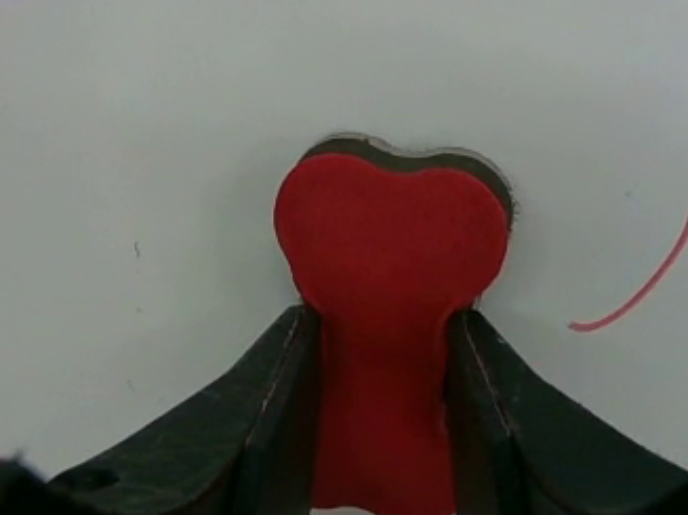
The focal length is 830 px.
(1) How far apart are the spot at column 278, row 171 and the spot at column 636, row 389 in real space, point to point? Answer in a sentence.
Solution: They're about 8.8 cm apart.
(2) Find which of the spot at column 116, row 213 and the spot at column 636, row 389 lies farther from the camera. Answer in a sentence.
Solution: That's the spot at column 636, row 389.
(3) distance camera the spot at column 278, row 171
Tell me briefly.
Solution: About 14.7 cm from the camera.
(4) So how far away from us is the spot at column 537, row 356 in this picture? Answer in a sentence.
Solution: I'd estimate 16.7 cm.
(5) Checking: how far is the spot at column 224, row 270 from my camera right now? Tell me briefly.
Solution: Depth: 15.5 cm.
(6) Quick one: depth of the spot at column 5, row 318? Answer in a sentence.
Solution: It's about 15.7 cm away.
